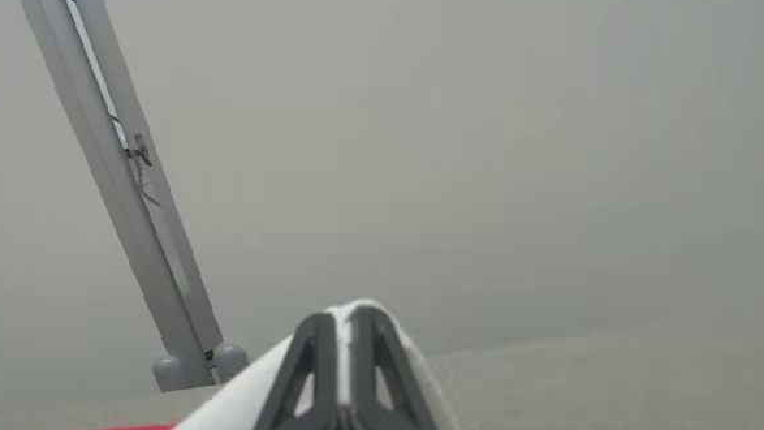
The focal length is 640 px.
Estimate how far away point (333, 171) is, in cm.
65.8
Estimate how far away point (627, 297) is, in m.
0.673
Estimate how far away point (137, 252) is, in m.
0.717
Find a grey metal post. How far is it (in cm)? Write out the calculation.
Location: (113, 133)
Edge pixels: (52, 76), (120, 50)
Size in pixels = sqrt((120 - 52)^2 + (76 - 50)^2) = 73 px
True size: about 7.4 cm
Distance from the camera = focal length * true size / size in pixels = 640 * 7.4 / 73 = 64.9 cm
